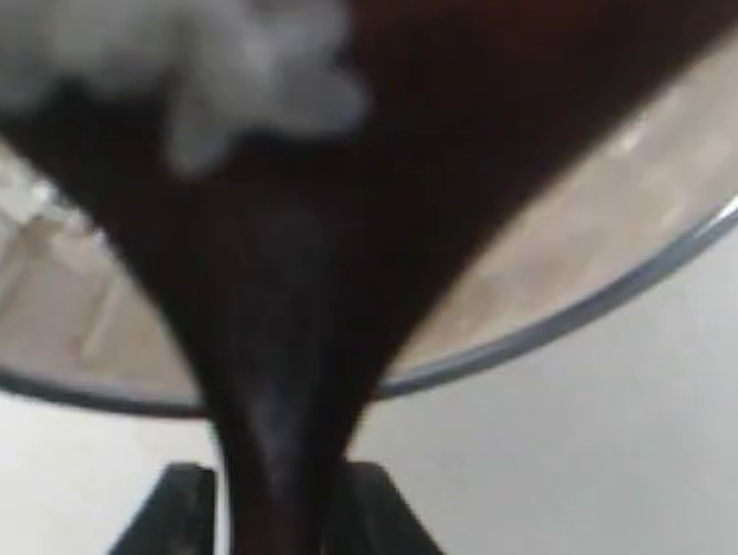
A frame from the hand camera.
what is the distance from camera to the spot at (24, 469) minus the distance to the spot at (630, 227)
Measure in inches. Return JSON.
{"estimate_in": 2.6}
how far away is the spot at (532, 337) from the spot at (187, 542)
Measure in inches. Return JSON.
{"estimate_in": 1.9}
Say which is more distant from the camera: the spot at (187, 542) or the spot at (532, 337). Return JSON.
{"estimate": "spot at (532, 337)"}
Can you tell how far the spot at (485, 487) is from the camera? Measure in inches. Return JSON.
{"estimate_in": 9.6}
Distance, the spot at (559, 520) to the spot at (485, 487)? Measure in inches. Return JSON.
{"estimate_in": 1.3}
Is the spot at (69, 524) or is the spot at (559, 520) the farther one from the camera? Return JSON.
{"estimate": "spot at (559, 520)"}
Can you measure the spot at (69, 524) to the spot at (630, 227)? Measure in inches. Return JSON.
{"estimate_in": 5.3}
